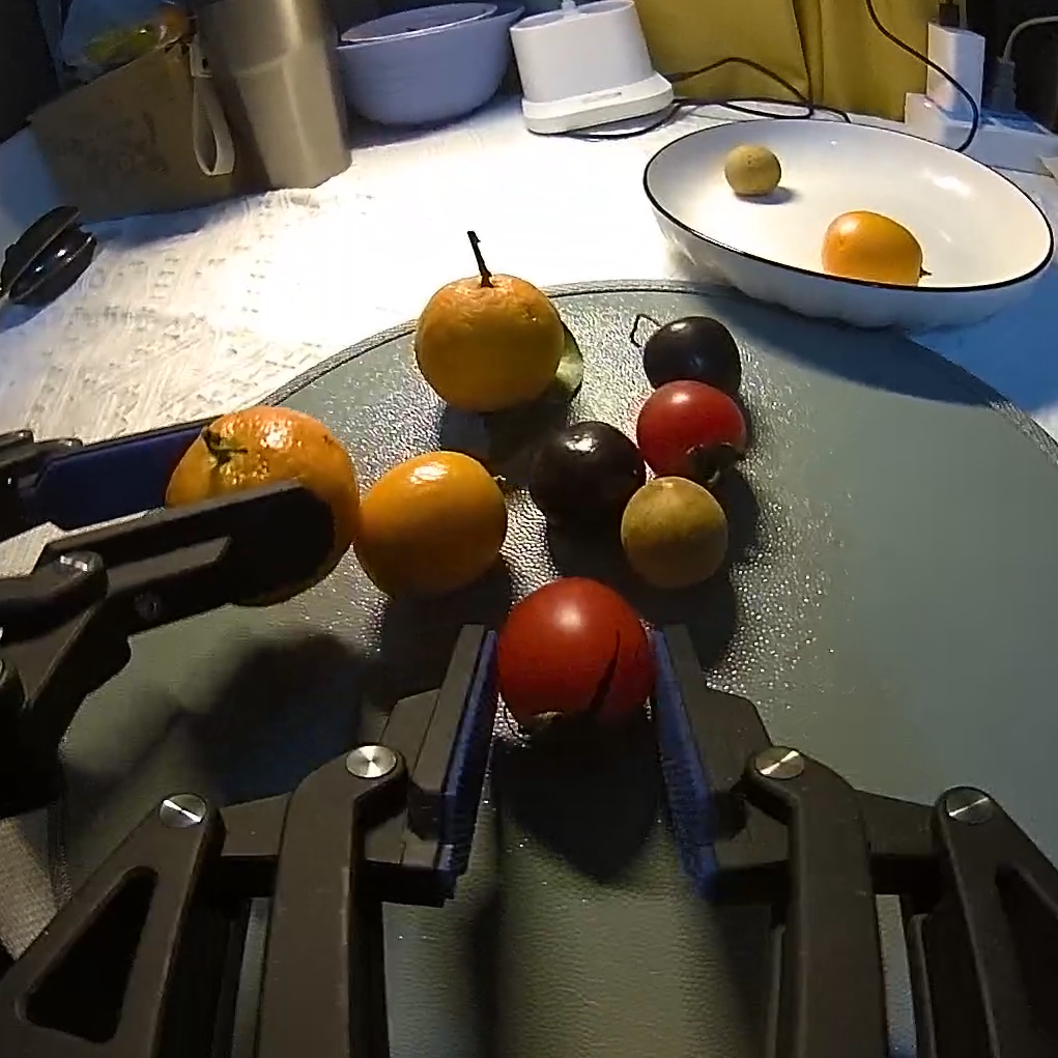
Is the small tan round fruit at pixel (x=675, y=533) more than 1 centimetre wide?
yes
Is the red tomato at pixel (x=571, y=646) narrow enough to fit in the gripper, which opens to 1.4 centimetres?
no
